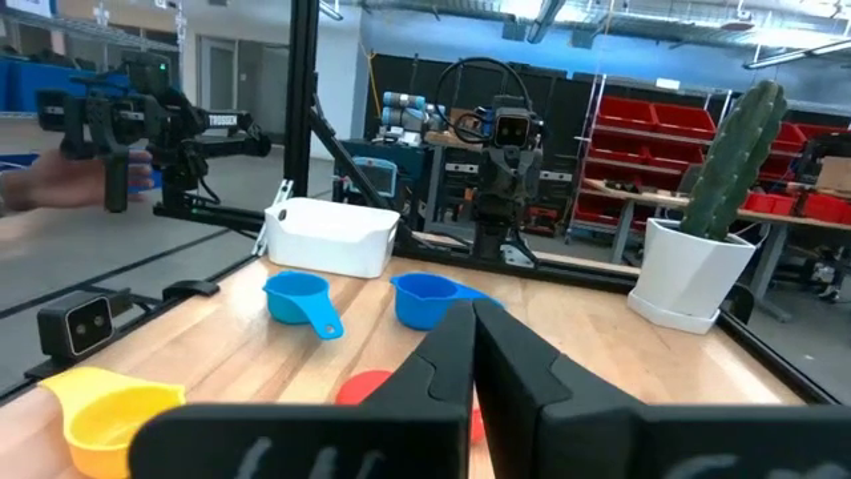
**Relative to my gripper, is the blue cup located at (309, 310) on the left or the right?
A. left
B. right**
A

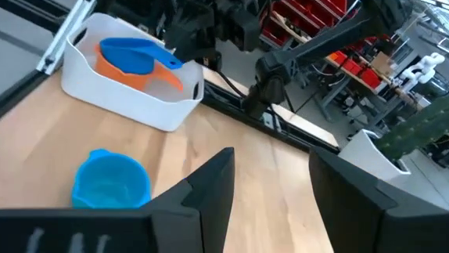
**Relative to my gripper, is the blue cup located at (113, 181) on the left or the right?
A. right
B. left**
B

